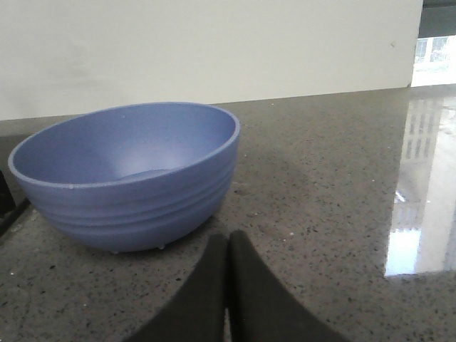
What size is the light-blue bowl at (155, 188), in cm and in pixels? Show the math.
Physical size ~ 12.0 cm
Edge pixels: (27, 194), (235, 162)
Size in pixels = sqrt((235 - 27)**2 + (194 - 162)**2) = 210 px
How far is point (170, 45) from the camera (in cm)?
53.3
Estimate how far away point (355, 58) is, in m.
0.552
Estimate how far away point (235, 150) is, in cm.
22.4
